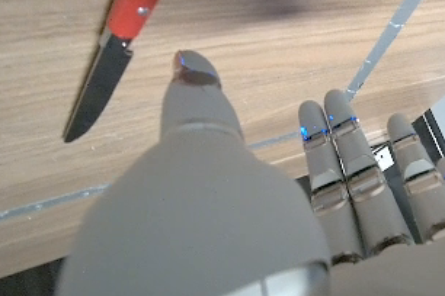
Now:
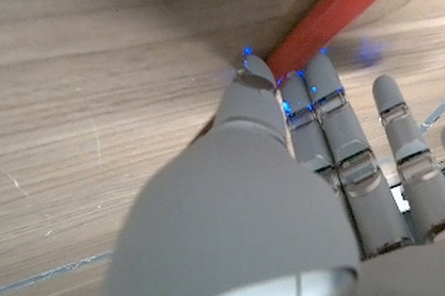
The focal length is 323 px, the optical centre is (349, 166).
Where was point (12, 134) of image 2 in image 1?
out of view
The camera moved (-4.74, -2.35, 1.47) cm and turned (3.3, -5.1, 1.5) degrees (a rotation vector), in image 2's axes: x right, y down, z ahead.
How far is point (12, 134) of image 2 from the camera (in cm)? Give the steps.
Same point in image 1: out of view, so can't triangulate
Depth ≈ 10.1 cm
